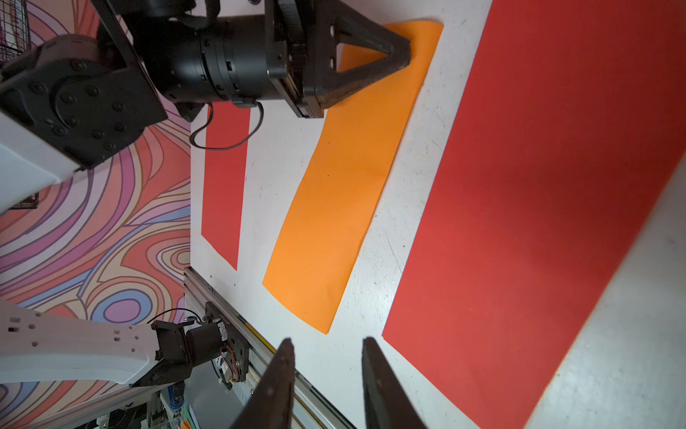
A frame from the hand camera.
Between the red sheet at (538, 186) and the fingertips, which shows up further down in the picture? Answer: The fingertips are further down in the picture.
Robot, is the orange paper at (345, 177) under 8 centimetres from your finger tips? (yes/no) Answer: no
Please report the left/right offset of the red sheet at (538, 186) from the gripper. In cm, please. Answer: Around 12.7 centimetres to the right.
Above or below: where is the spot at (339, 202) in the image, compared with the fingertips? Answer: The spot at (339, 202) appears above the fingertips in the image.
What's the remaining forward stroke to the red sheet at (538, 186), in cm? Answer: Close to 7.9 centimetres.
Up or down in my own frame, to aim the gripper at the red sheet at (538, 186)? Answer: Go up.
